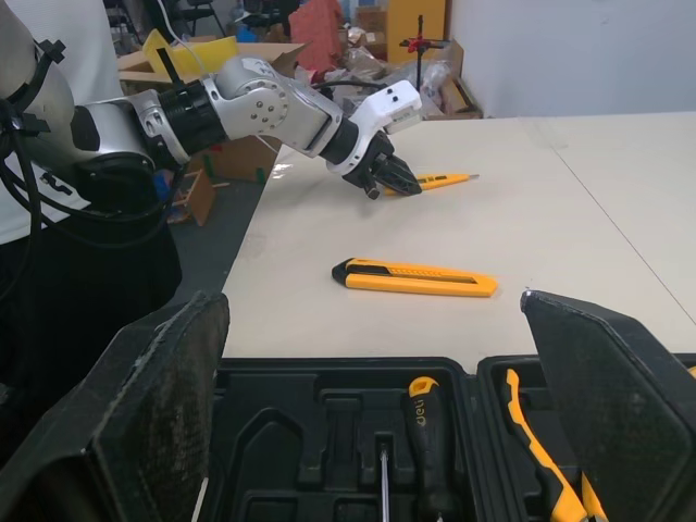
Can you tell how far the spot at column 531, row 312 is from the camera? A rough figure will do. 0.10 m
So how far away from us is the spot at column 244, row 57 in this picture? A rough figure will do. 0.39 m
Which sits further from the lens, the spot at column 308, row 111 or the spot at column 322, row 326? the spot at column 308, row 111
Which object has the greater depth, the spot at column 582, row 158 or the spot at column 107, row 34? the spot at column 582, row 158
I'd like the distance from the camera to the spot at column 606, row 426. A rough figure will do. 0.07 m
Distance from the spot at column 244, row 57 to the spot at column 582, row 158? A rough figure will do. 0.44 m
